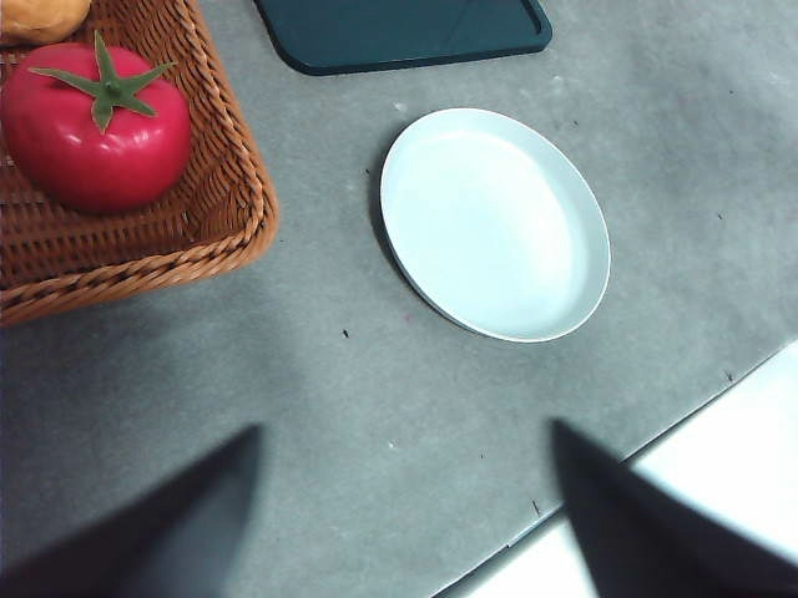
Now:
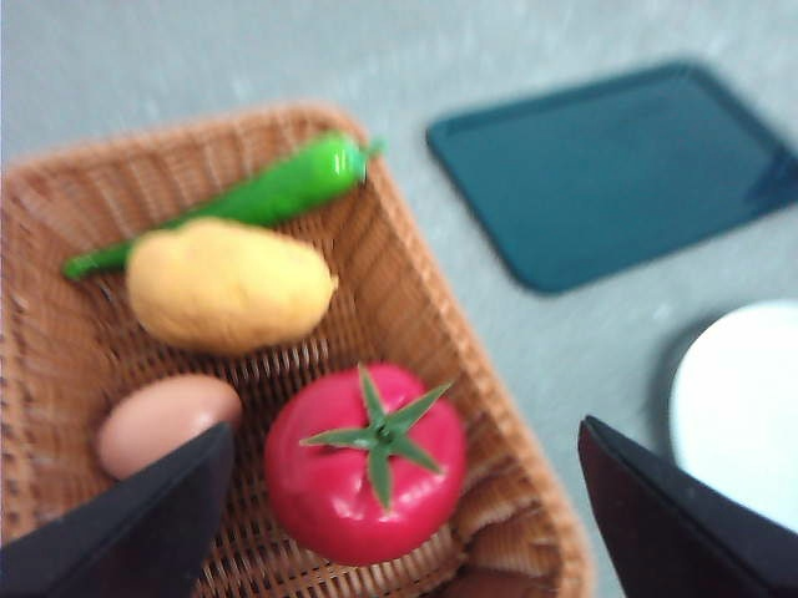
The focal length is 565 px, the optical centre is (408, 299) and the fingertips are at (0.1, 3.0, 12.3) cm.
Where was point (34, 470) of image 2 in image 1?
out of view
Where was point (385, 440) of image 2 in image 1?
[112, 94]
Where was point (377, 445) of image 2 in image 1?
[104, 95]
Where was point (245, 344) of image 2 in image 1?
out of view
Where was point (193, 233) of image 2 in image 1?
out of view
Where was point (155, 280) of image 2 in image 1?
out of view
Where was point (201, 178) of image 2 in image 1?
out of view
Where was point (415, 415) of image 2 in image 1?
[143, 82]
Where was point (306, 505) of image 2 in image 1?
[33, 125]
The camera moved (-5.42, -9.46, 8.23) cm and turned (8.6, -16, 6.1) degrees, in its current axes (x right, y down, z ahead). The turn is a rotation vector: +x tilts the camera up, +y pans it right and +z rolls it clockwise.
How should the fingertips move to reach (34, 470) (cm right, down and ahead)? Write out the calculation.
Match in image 1: out of view, so can't triangulate
Depth by eye ≈ 21.4 cm
Right of the camera = (x - centre x) · depth / focal length = (34 - 408) · 21.4 / 565 = -14.2 cm
Down from the camera = (y - centre y) · depth / focal length = (470 - 299) · 21.4 / 565 = 6.5 cm
Offset = (right, down, depth) - fingertips = (-14.2, 6.5, 21.4) - (0.1, 3.0, 12.3) = (-14.3, 3.5, 9.1) cm
Between the fingers? no
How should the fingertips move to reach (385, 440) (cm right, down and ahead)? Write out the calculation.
Match in image 1: (112, 94)
Lens distortion: small
With the camera's turn undone = (112, 94) rotated by (-8.6, 16, -6.1) degrees = (285, 221)
Parallax in y = 221 - 440 = -219 px
Pixels from centre = 221 - 299 = -78 px
Depth = (focal length · move down - pixels from centre · move ahead) / parallax = (565 · (-9.46) - (-78) · 8.23) / (-219) = (-5344.9 - (-641.94)) / (-219) = -4702.96 / (-219) = 21.5 cm
Right of the camera = (x - centre x) · depth / focal length = (385 - 408) · 21.5 / 565 = -0.9 cm
Down from the camera = (y - centre y) · depth / focal length = (440 - 299) · 21.5 / 565 = 5.4 cm
Offset = (right, down, depth) - fingertips = (-0.9, 5.4, 21.5) - (0.1, 3.0, 12.3) = (-1.0, 2.4, 9.2) cm
Between the fingers? no
